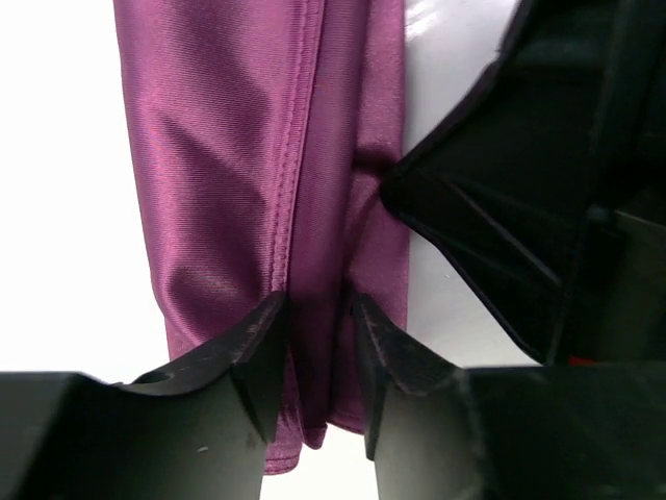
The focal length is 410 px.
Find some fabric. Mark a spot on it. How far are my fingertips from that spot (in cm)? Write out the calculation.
Where the fingertips would meet: at (319, 300), depth ≈ 14.9 cm
Fabric: at (264, 103), depth ≈ 13.1 cm
Forward = object depth - fingertip depth = 13.1 - 14.9 = -1.8 cm
Right of the fingertips ≈ -1.7 cm
Down from the fingertips ≈ -6.5 cm
Straight-line distance = sqrt(forward^2 + right^2 + down^2) = sqrt((-1.8)^2 + (-1.7)^2 + (-6.5)^2) = 7.0 cm
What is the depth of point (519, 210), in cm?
9.2
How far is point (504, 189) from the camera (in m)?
0.094
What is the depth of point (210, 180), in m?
0.135
